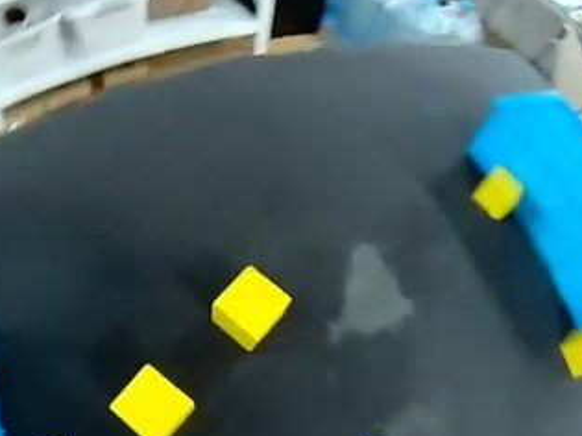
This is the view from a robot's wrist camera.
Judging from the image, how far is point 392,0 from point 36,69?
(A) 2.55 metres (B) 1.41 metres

B

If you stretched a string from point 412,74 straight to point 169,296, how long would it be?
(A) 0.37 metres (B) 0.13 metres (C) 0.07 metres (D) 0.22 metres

A

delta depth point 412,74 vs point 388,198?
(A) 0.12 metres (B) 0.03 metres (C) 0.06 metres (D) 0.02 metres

A

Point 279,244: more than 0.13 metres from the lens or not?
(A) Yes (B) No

A

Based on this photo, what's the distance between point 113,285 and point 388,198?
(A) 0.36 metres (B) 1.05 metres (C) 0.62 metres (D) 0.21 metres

D

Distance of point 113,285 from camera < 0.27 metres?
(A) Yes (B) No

A

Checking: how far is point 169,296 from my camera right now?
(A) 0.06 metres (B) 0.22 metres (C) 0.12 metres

B

